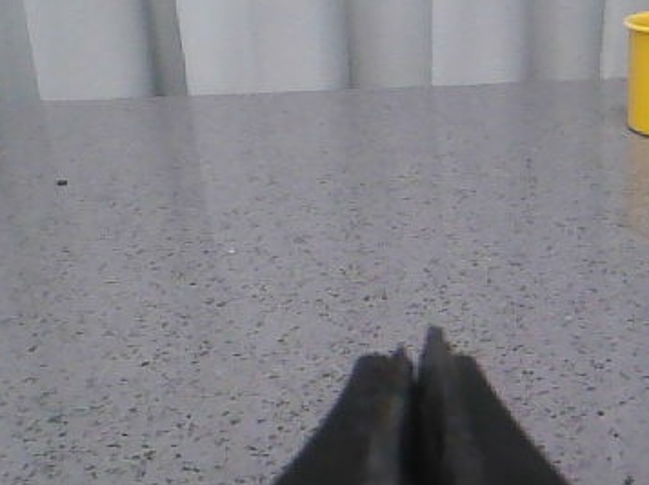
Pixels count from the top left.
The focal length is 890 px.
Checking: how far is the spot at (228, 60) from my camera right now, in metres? Roughly 0.709m
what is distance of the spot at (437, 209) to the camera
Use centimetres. Roughly 44.8cm
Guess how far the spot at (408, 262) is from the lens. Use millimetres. Roughly 393mm
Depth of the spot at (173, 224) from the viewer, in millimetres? Roughly 464mm
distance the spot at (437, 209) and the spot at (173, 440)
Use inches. Roughly 8.2in
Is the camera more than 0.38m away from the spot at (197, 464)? No
